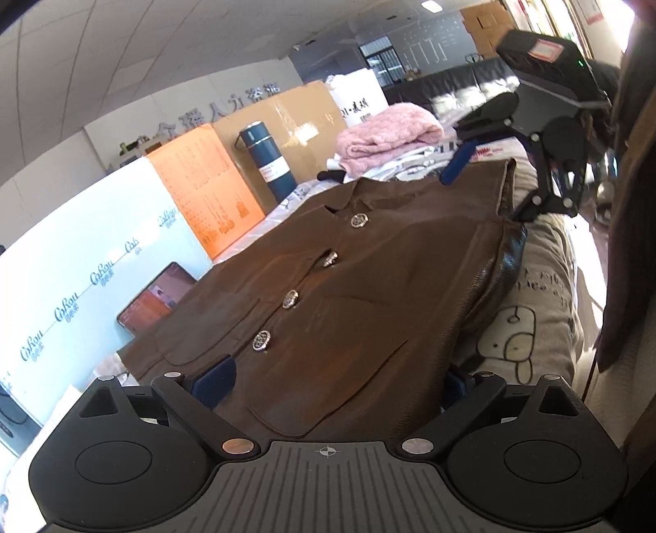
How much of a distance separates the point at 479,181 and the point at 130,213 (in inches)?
21.45

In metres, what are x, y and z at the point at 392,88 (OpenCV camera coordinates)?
(0.450, -1.364, 1.815)

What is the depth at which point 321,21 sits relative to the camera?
3.776 m

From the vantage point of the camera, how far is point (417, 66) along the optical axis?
4.837 m

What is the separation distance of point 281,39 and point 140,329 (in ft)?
18.197

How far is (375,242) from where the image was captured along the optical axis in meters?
0.306

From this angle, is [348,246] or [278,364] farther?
[348,246]

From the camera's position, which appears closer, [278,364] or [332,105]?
[278,364]

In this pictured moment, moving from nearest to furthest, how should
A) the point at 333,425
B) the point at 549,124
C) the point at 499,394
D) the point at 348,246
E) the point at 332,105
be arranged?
the point at 499,394 < the point at 333,425 < the point at 549,124 < the point at 348,246 < the point at 332,105

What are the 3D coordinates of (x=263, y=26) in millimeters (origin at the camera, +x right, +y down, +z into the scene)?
(-927, -3639, 3155)

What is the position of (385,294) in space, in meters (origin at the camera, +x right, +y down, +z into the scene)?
(0.043, 0.009, 0.231)

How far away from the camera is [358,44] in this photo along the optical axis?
15.554 ft

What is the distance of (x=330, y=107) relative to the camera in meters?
0.836

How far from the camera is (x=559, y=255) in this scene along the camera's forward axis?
201 millimetres

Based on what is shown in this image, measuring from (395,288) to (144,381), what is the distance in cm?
28.4

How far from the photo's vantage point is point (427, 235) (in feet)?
0.789

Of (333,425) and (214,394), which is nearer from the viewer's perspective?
(214,394)

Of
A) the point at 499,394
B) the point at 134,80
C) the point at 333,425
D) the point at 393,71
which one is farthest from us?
the point at 393,71

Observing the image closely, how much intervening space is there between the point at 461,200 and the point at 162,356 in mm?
378

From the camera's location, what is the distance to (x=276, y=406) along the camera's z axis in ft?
0.622

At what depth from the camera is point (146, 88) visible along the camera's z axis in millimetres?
3034

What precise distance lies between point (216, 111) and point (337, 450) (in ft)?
17.435

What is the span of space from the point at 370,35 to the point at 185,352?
660.6cm
